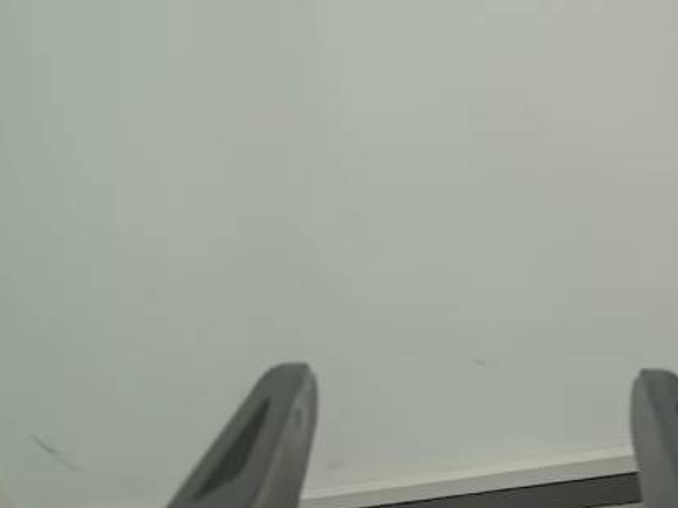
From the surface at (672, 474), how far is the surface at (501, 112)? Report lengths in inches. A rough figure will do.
24 inches.
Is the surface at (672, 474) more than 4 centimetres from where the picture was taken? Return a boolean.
True
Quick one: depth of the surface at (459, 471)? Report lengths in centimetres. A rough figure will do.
83 centimetres.
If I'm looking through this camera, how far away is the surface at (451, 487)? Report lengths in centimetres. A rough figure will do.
83 centimetres.
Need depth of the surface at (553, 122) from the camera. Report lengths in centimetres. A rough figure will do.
66 centimetres.
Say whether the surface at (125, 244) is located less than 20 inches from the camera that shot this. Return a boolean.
False
